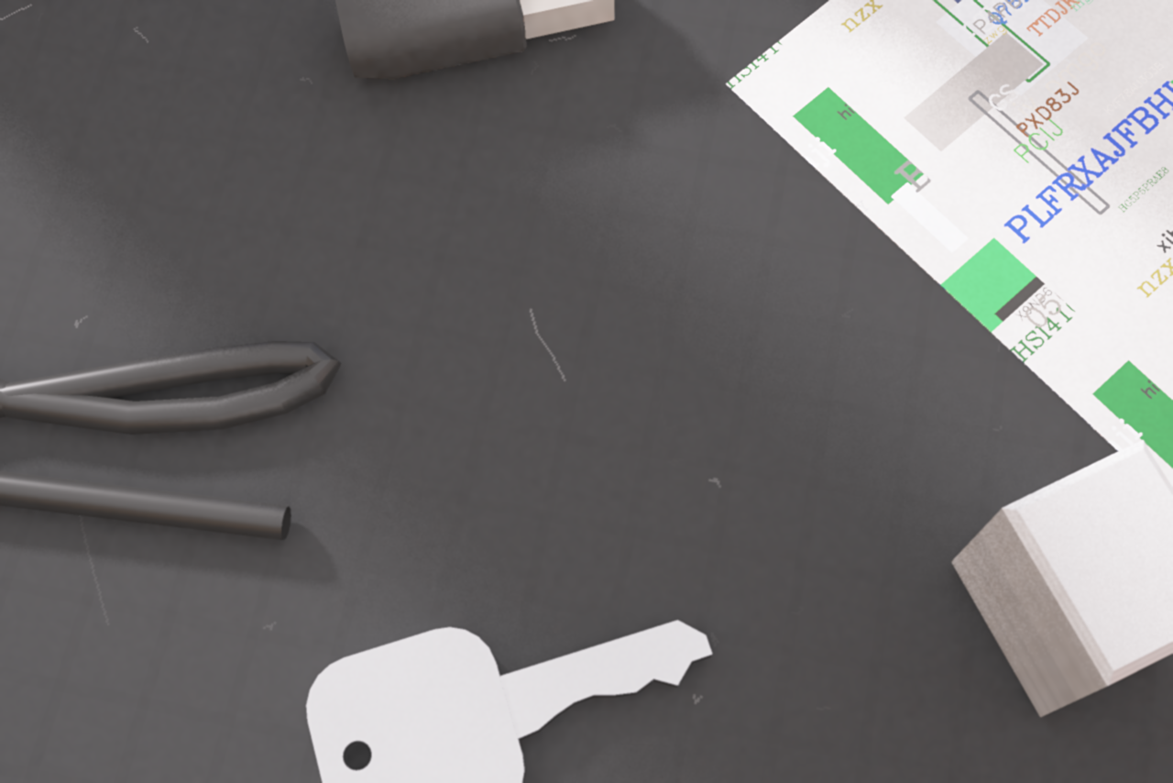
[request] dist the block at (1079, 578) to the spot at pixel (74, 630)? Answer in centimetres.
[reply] 13.6 centimeters.
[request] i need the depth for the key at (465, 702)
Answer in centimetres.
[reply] 19.7 centimeters.
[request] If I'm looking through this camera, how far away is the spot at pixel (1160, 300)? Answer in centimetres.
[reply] 21.8 centimeters.
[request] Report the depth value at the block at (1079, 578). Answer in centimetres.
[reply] 17.3 centimeters.
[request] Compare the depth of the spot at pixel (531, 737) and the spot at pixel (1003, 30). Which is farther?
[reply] The spot at pixel (1003, 30).
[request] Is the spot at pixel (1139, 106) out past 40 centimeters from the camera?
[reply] No.
